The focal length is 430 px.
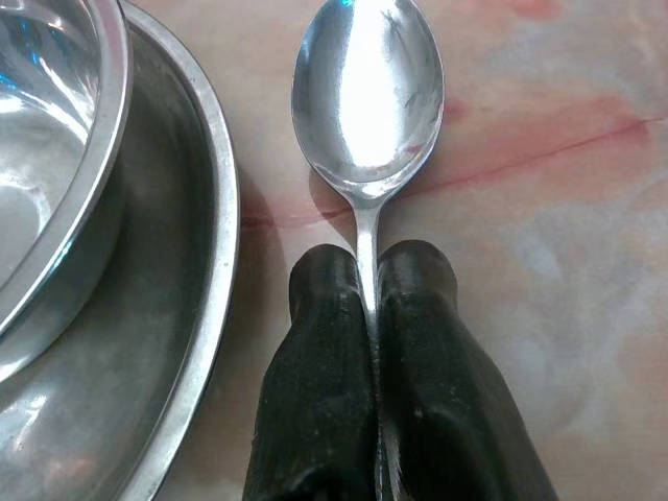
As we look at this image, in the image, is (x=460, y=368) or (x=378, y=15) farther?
(x=378, y=15)

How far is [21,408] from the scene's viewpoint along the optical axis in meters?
0.096

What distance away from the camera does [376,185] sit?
10.7cm

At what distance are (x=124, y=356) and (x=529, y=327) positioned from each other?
0.320 ft

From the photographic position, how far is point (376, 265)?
0.097 m

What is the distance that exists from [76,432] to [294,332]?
6.2cm

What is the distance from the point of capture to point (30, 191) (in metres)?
0.115

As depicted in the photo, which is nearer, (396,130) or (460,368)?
(460,368)

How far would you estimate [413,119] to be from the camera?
111 mm

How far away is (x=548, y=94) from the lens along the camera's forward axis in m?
0.129

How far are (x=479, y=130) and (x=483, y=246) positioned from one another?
0.125 feet

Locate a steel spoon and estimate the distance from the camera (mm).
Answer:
(367,94), 112 mm

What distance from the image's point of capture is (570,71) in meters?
0.132

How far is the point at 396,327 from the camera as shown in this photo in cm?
7.2

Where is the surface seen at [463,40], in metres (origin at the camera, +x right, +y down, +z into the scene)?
(0.043, -0.072, 0.140)

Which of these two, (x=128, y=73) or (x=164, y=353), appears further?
(x=164, y=353)

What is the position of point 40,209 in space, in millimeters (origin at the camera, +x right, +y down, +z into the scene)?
(-81, -12, 112)

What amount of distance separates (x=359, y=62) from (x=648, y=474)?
0.117 m
